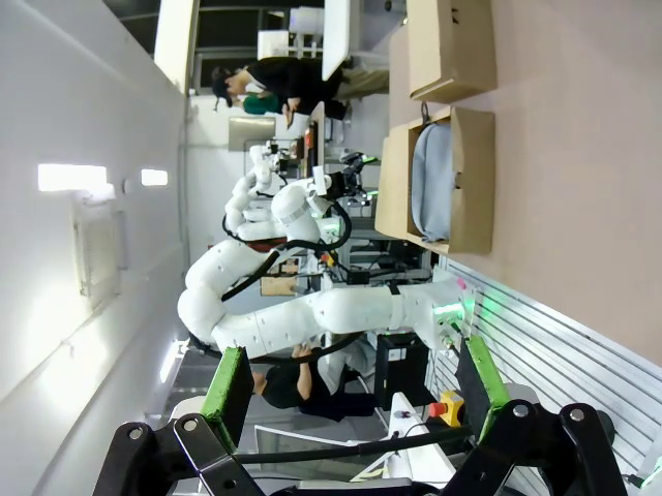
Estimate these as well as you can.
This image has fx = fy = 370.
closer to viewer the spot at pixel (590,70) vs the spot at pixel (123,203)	spot at pixel (590,70)
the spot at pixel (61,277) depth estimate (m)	2.07
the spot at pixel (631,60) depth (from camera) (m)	0.28
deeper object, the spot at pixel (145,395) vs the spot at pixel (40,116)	spot at pixel (145,395)
